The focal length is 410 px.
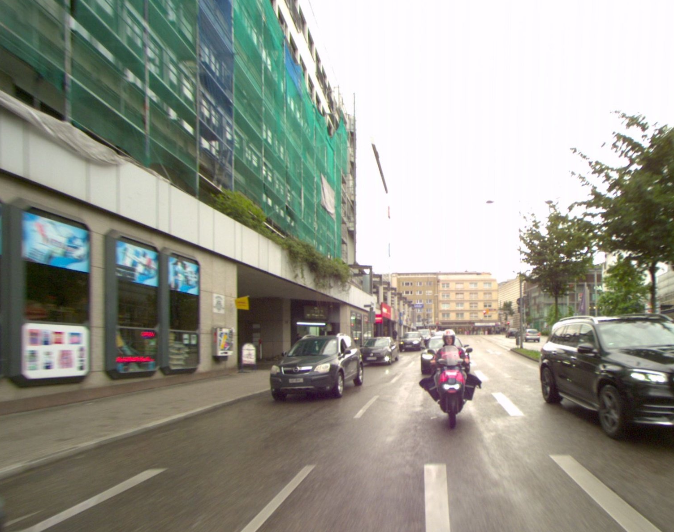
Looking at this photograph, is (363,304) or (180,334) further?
(363,304)

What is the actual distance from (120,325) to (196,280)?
347cm

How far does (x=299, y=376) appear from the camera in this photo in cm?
1006

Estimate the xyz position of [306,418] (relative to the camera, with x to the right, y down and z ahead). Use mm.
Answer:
(-620, 3296, 8676)

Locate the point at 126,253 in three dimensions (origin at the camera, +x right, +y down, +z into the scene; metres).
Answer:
(-5.38, -0.18, 12.54)

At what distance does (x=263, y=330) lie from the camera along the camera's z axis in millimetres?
29304

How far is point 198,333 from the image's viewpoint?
14.8 meters

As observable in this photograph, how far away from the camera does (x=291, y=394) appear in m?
10.2

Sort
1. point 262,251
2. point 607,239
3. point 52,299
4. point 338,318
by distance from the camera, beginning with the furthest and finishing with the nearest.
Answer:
point 338,318 > point 262,251 > point 52,299 > point 607,239

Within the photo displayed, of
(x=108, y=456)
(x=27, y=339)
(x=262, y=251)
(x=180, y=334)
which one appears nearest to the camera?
(x=108, y=456)

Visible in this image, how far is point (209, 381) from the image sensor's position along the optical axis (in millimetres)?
14995

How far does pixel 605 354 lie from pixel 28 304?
12.7m

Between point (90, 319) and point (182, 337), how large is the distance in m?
3.75

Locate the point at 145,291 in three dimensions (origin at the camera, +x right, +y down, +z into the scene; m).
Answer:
(-5.38, 0.90, 13.44)

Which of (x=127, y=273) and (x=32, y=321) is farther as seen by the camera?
(x=127, y=273)

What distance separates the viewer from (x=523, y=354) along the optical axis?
862 inches

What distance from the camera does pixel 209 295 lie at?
15.9 meters

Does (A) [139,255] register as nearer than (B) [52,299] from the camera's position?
No

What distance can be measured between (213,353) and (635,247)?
1383cm

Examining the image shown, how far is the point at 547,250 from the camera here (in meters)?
17.8

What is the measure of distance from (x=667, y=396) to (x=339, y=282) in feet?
83.3

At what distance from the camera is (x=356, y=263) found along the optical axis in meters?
42.2

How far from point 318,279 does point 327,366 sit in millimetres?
14864
